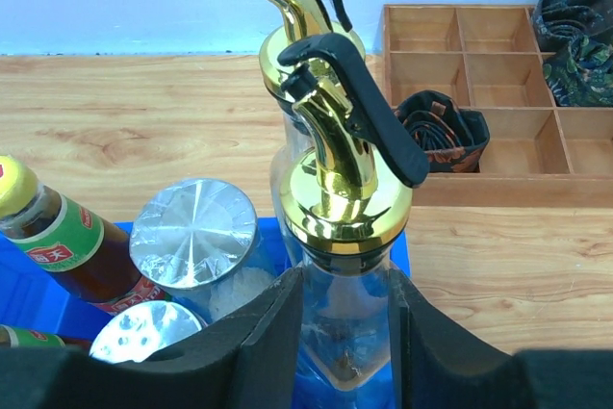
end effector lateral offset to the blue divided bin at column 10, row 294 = 29.3 centimeters to the left.
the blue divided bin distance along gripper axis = 9.8 centimeters.
